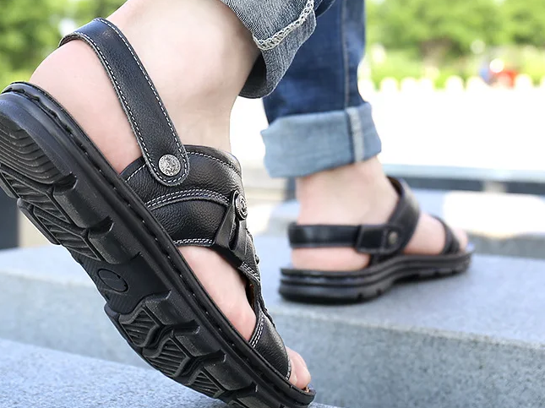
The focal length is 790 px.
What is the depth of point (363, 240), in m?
1.27
